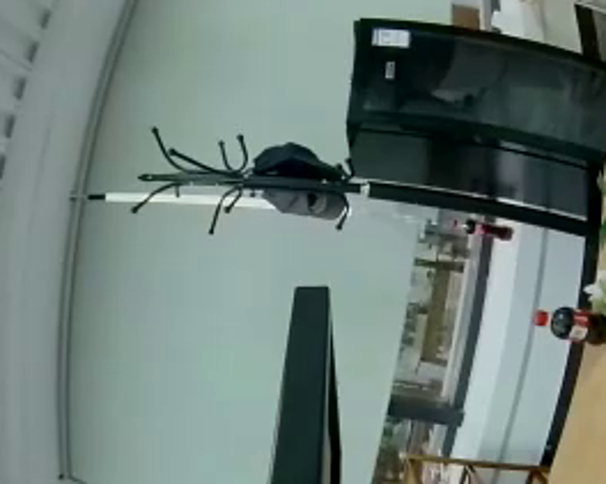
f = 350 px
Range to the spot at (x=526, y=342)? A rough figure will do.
The spot at (x=526, y=342) sits about 1.1 metres away.
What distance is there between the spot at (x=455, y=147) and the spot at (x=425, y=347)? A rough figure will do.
I'd say 0.9 metres.
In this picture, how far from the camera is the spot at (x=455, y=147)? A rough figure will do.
Its depth is about 1.0 metres.
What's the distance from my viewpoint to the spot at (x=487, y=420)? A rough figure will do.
Approximately 1.1 metres.
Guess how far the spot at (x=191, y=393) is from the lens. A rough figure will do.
Around 1.5 metres.
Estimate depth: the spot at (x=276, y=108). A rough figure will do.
Somewhere near 1.6 metres.
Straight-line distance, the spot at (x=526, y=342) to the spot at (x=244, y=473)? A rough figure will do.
I'd say 1.4 metres.
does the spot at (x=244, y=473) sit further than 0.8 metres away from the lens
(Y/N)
Y
